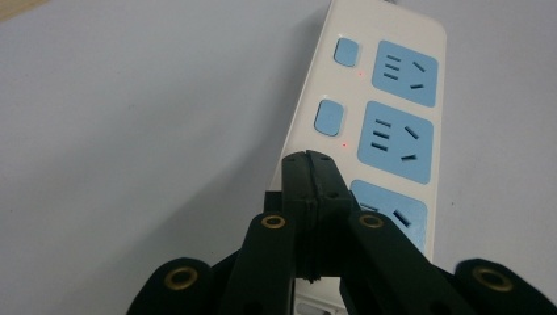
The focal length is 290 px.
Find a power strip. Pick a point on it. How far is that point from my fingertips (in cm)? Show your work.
Where the fingertips would meet: pixel (302, 176), depth ≈ 11.4 cm
Power strip: pixel (394, 112), depth ≈ 13.6 cm
Ahead = object depth - fingertip depth = 13.6 - 11.4 = 2.2 cm
Right of the fingertips ≈ 4.6 cm
Down from the fingertips ≈ -2.9 cm
Distance = sqrt(ahead^2 + right^2 + down^2) = sqrt(2.2^2 + 4.6^2 + (-2.9)^2) = 5.9 cm
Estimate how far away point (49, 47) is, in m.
0.153
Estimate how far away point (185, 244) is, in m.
0.127
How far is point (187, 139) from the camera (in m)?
0.146
